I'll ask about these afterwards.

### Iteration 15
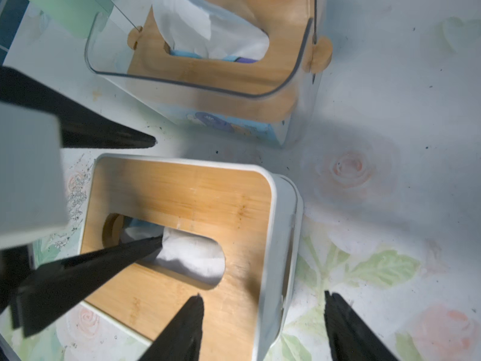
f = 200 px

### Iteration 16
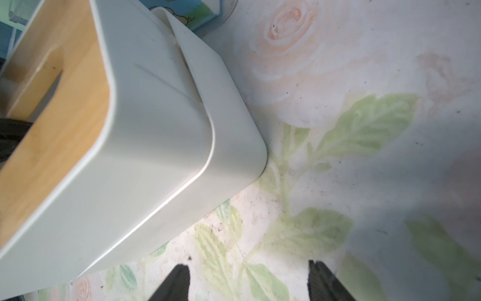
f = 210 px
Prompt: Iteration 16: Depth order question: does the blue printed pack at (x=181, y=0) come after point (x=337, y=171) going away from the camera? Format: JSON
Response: {"answer": true}

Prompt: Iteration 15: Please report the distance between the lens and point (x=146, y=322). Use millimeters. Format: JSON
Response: {"answer_mm": 149}

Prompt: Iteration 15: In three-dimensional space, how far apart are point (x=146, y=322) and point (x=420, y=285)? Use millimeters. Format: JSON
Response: {"answer_mm": 227}

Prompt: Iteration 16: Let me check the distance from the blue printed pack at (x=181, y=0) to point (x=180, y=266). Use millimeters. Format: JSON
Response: {"answer_mm": 182}

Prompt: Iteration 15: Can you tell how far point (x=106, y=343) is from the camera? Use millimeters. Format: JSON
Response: {"answer_mm": 269}

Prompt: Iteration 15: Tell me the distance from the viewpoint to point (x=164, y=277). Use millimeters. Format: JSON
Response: {"answer_mm": 148}

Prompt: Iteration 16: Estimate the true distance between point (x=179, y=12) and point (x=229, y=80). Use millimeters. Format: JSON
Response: {"answer_mm": 74}

